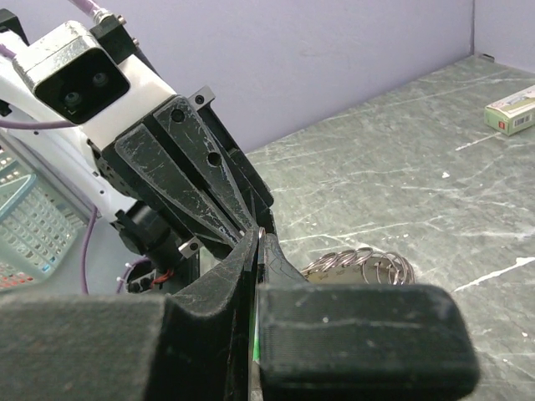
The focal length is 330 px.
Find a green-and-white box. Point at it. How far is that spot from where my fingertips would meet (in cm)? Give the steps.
Where the fingertips would meet: pixel (266, 235), depth ≈ 14.9 cm
Green-and-white box: pixel (510, 114), depth ≈ 51.5 cm
Forward = object depth - fingertip depth = 51.5 - 14.9 = 36.6 cm
Right of the fingertips ≈ 37.8 cm
Down from the fingertips ≈ -14.9 cm
Total distance = sqrt(forward^2 + right^2 + down^2) = sqrt(36.6^2 + 37.8^2 + (-14.9)^2) = 54.7 cm
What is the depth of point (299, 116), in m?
0.792
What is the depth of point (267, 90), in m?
0.741
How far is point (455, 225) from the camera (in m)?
0.447
